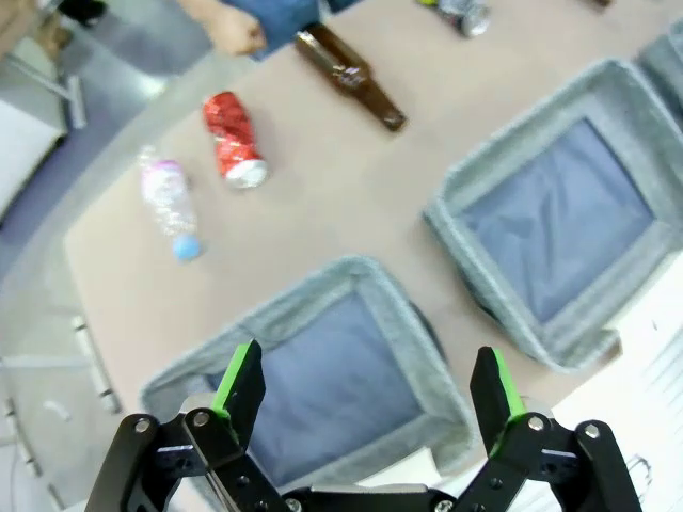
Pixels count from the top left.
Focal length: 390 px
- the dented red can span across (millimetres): 50
